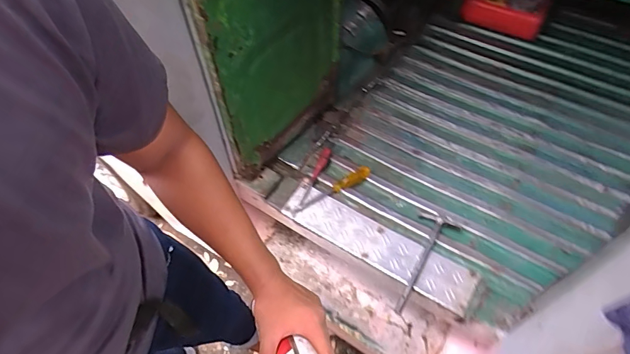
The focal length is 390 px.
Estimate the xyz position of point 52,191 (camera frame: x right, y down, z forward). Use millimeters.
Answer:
(-155, 9, 230)

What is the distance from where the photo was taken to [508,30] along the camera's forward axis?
121.5 cm

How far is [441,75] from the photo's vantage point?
1.184 metres

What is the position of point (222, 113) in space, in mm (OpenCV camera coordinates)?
(-186, -128, 786)

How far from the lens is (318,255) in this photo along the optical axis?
109.0 centimetres

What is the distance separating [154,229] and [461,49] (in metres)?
1.083

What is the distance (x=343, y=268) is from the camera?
3.498 ft

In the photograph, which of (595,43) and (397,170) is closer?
(397,170)

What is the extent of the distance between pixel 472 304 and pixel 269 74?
64.6 centimetres

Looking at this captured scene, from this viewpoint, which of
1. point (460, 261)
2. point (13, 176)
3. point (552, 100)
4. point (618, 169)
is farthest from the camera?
point (552, 100)

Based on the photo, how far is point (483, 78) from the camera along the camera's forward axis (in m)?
1.171

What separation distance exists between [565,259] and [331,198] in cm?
53.4

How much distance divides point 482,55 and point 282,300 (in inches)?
42.22

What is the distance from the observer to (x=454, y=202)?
94.1cm

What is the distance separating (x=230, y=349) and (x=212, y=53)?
36.56 inches

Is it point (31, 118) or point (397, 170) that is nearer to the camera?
point (31, 118)

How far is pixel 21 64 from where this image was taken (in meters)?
0.204

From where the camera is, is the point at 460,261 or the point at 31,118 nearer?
the point at 31,118

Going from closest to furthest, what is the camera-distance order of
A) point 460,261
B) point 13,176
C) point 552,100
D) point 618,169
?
point 13,176, point 460,261, point 618,169, point 552,100

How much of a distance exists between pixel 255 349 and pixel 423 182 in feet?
2.391

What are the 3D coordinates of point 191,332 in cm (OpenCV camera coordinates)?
(-19.1, 24.0, 60.3)

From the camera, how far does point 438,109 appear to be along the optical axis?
1.110 metres

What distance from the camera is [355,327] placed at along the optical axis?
0.972m
